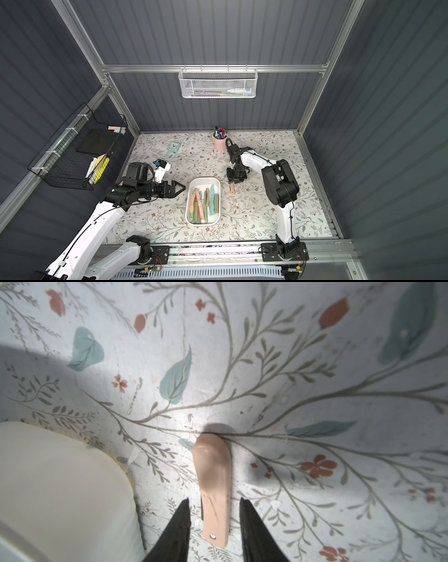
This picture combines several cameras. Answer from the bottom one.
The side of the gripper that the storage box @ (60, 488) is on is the left.
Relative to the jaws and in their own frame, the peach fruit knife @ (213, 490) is 0.003 meters to the left, 0.006 meters up and 0.007 meters forward.
